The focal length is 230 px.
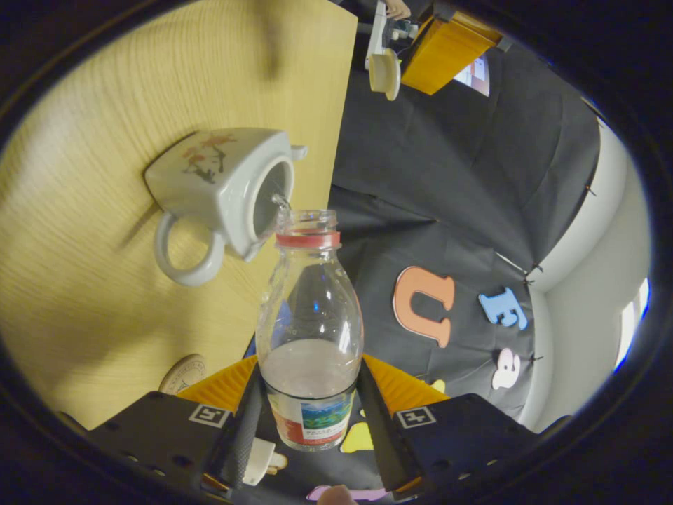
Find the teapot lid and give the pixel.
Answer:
(384, 71)

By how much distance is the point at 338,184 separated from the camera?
110.6 centimetres

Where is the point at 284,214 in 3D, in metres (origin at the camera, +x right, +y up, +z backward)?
(-0.024, 0.020, -0.101)

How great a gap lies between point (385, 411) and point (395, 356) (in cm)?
67.7

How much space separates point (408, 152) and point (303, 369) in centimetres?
112.7

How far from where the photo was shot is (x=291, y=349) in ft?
0.313

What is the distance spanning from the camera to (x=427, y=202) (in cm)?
109.2

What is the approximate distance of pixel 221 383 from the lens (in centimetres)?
8.5

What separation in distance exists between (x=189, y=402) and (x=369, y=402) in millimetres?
85

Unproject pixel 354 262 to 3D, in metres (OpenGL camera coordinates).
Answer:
(0.066, -0.042, -0.823)

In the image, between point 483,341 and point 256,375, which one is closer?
point 256,375

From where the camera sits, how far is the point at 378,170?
103.9 centimetres

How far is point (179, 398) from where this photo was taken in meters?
0.057

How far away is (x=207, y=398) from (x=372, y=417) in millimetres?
78

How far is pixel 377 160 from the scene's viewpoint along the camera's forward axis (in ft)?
3.319

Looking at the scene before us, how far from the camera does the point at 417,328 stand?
73.4 centimetres

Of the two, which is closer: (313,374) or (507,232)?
(313,374)

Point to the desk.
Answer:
(95, 266)

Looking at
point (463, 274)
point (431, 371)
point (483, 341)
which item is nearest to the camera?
point (431, 371)
